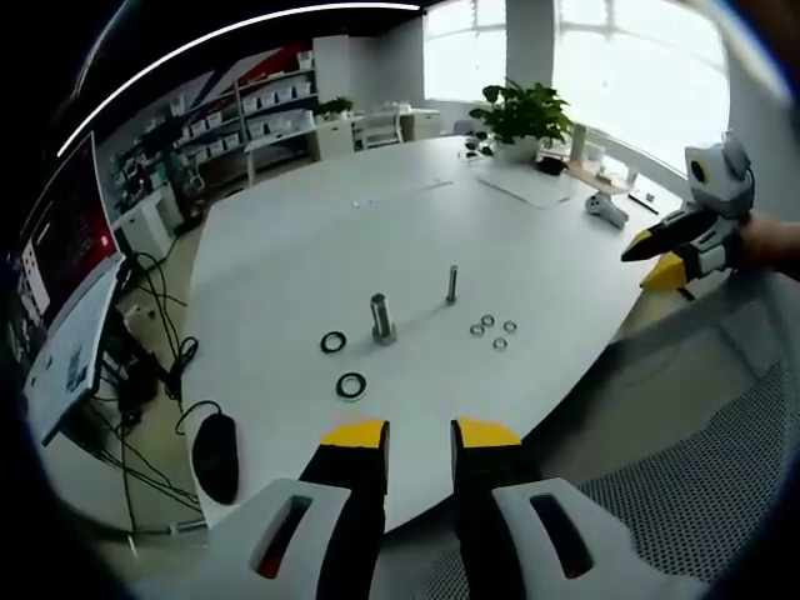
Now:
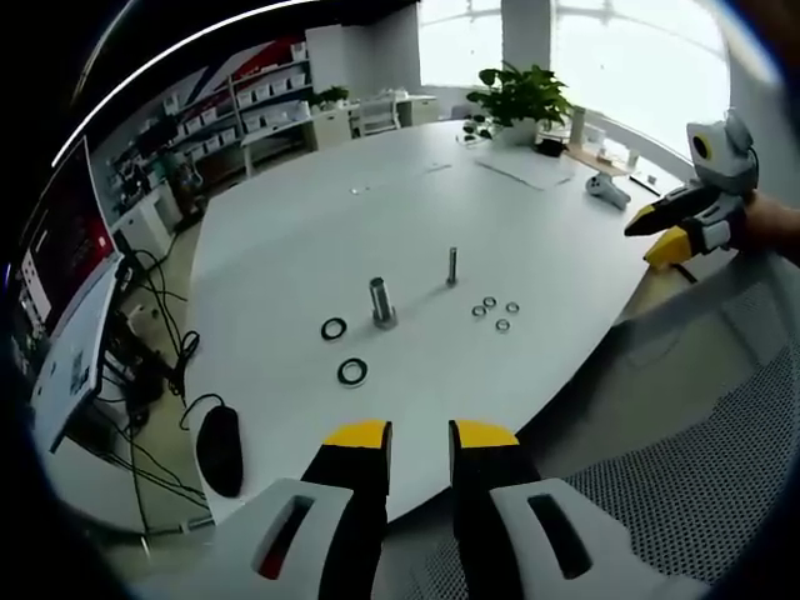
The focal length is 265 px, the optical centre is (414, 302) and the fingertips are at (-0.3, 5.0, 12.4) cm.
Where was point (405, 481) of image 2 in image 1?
[405, 489]
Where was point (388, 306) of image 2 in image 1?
[388, 322]
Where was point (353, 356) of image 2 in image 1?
[352, 371]
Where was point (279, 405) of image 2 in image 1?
[277, 415]
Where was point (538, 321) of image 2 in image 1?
[535, 340]
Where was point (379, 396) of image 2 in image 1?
[377, 409]
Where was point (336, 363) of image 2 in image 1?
[335, 376]
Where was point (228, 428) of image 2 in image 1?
[224, 435]
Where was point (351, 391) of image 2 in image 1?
[350, 404]
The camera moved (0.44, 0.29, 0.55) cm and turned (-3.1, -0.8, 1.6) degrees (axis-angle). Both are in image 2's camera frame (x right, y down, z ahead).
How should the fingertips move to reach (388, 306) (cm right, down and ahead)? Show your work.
Same point in image 1: (388, 322)
Lens distortion: small
Corrected for the turn = (388, 322) rotated by (3.1, 0.8, -1.6) degrees = (392, 308)
Shift in x = 392 − 388 = 4 px, too small to triangulate
Estimated depth ≈ 31.8 cm
Right of the camera = (x − centre x) × depth / focal length = (388 − 414) × 31.8 / 265 = -3.1 cm
Down from the camera = (y − centre y) × depth / focal length = (306 − 302) × 31.8 / 265 = 0.5 cm
From the fingertips = (right, down, depth) − fingertips = (-3.1, 0.5, 31.8) − (-0.3, 5.0, 12.4) = (-2.8, -4.5, 19.4) cm
Is that point where the fingertips would close? no
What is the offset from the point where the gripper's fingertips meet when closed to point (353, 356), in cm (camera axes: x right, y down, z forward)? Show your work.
Same point in image 1: (352, 371)
Lens distortion: small
Corrected for the turn = (352, 371) rotated by (3.1, 0.8, -1.6) degrees = (358, 357)
Shift in x = 358 − 353 = 5 px, too small to triangulate
Estimated depth ≈ 31.1 cm
Right of the camera ≈ -7.4 cm
Down from the camera ≈ 6.6 cm
From the fingertips = (right, down, depth) − fingertips = (-7.4, 6.6, 31.1) − (-0.3, 5.0, 12.4) = (-7.1, 1.6, 18.7) cm
Is that point where the fingertips would close? no
